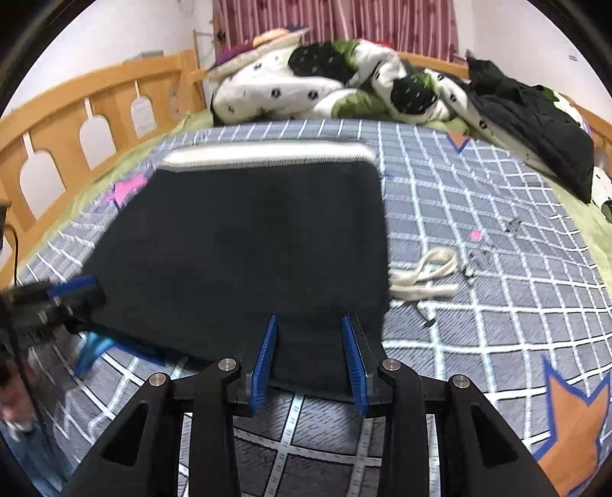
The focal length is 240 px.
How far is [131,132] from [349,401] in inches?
38.86

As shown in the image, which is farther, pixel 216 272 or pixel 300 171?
pixel 300 171

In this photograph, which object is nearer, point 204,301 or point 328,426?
point 328,426

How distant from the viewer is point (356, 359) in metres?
0.08

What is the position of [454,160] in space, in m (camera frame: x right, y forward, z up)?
(0.268, 0.351, 0.187)

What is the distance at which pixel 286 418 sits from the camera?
0.366 feet

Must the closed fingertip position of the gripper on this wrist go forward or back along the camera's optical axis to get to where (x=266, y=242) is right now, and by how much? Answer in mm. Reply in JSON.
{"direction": "forward", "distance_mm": 32}

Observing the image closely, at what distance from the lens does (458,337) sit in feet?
0.46

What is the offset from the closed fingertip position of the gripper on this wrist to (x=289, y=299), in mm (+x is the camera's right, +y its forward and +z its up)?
(-13, 4, 14)

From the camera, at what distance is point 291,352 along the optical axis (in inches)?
4.60

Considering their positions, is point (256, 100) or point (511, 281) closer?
point (511, 281)

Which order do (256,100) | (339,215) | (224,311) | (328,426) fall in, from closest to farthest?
(328,426)
(224,311)
(339,215)
(256,100)

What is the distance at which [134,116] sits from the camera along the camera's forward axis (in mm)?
567

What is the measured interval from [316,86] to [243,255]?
0.53 meters

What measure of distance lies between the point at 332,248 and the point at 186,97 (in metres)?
1.18

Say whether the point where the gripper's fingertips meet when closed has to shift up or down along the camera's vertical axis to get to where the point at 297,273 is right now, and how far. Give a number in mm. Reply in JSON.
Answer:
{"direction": "up", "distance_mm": 29}

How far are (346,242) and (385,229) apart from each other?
3.0 centimetres

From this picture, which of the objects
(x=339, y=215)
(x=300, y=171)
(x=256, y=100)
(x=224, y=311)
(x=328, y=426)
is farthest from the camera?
(x=256, y=100)

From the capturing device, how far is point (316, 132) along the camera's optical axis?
0.45 m

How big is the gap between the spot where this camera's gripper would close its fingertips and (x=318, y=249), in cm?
4.9

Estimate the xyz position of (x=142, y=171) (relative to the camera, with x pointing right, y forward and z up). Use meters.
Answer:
(-0.414, 0.444, 0.222)

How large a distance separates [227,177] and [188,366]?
17.6 cm

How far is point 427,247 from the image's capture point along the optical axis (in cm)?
20.5

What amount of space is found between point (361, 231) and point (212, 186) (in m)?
0.15

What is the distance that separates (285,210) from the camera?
6.91 inches

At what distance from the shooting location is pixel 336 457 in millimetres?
93

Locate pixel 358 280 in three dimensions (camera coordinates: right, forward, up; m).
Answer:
(0.028, 0.136, -0.011)
